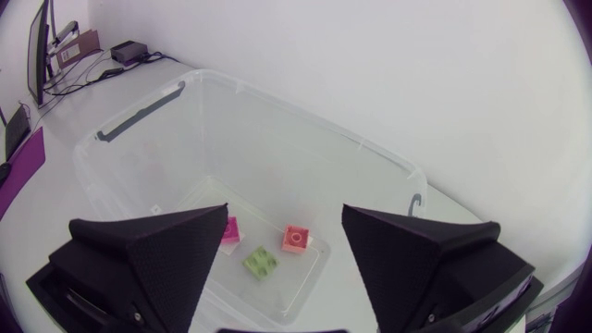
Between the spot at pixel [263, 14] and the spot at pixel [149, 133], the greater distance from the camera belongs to the spot at pixel [263, 14].
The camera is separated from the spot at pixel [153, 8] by 55.8 cm.
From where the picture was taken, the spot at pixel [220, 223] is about 10.3 cm away.
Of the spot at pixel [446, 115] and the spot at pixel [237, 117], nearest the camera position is the spot at pixel [237, 117].
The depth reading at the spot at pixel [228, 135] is 26.1 cm.
